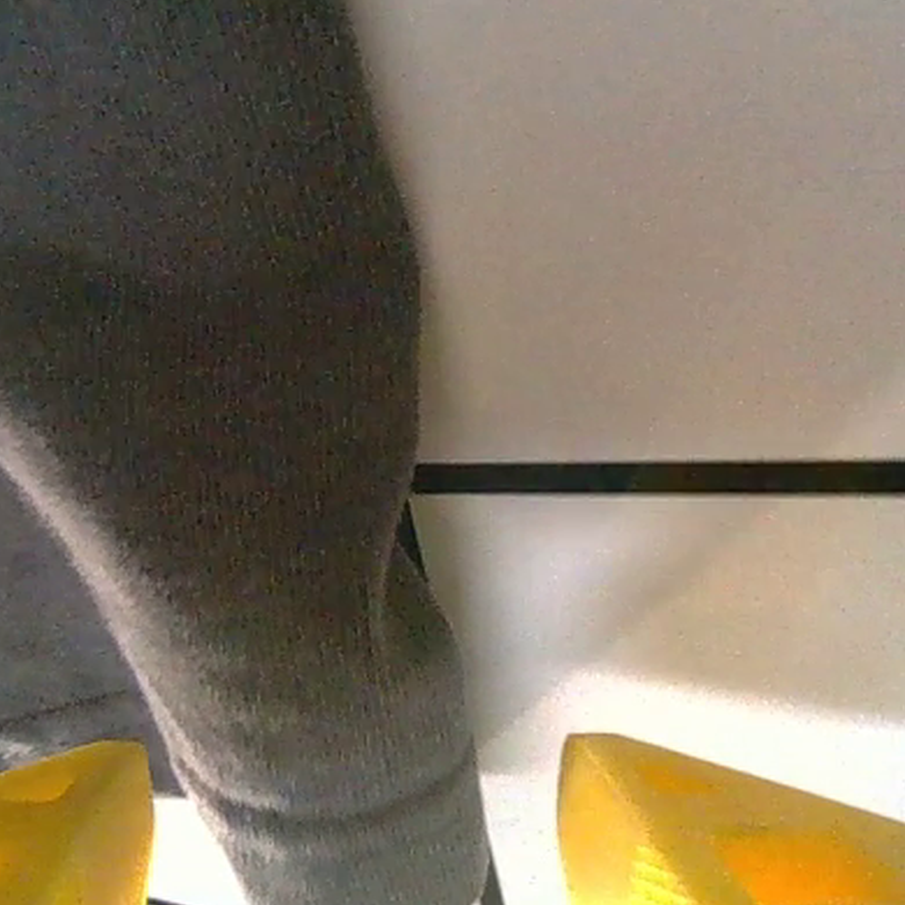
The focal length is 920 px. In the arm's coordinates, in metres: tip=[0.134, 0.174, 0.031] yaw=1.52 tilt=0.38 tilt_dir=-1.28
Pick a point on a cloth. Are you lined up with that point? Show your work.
Cloth: at (5, 298)
Where the gripper would land: (365, 755)
Gap right in the image ≈ -0.040 m
Gap up in the image ≈ 0.043 m
Image right, in the arm's axes = (cos(yaw), sin(yaw)) = (cos(1.52), sin(1.52)) = (0.051, 0.999)
Image up, in the arm's axes = (-sin(yaw), cos(yaw)) = (-0.999, 0.051)
Move = gap right × image right + gap up × image up = -0.040 × (0.051, 0.999) + 0.043 × (-0.999, 0.051) = (-0.045, -0.038) m
Target = tip + move = (0.134, 0.174) + (-0.045, -0.038) = (0.089, 0.136) m
Length of the move = √((-0.045)² + (-0.038)²) = 0.059 m
Lined up (within 0.02 m)? 0.059 ≥ 0.02, so no
